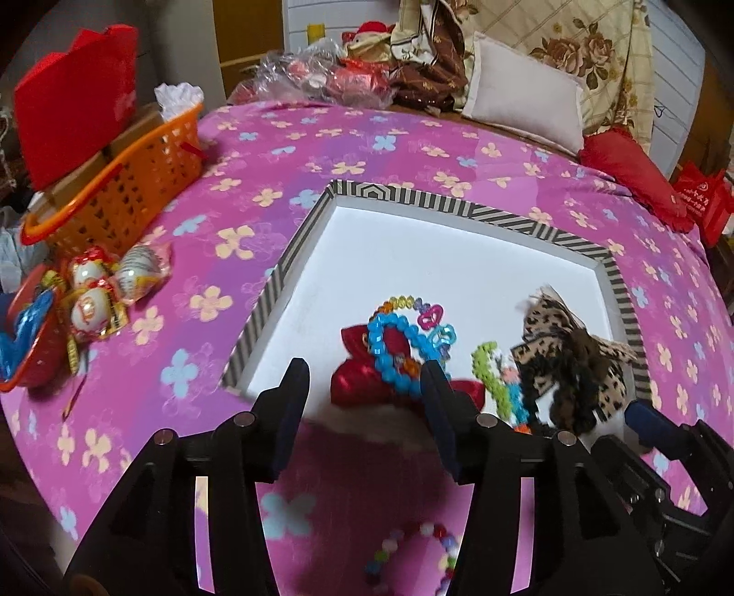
Operator: From where the camera sits, does the orange basket at (x=133, y=184) lie nearer than the pink floral cloth at (x=367, y=151)? True or false?
Robot: True.
Operator: At what distance from the camera does the white tray at (x=468, y=271) appear? Report lengths in centimetres.
Robot: 24.9
Operator: I need to know: is the spot at pixel (x=348, y=88) over 30 centimetres from the camera? True or false?
Robot: True.
Operator: 60 centimetres — is the spot at pixel (x=277, y=200) closer than that to the camera? True or false?
Robot: True.
Operator: Depth of the spot at pixel (x=180, y=93) from the viewer? Report lengths in centimetres.
Robot: 27.3
Operator: Kindly provide the distance between the orange basket at (x=133, y=184) and the white tray at (x=468, y=271). Report lengths in centimetres.
Robot: 40.5
Operator: Let me know the depth of the spot at pixel (x=124, y=273). Report lengths in centimetres.
Robot: 20.1
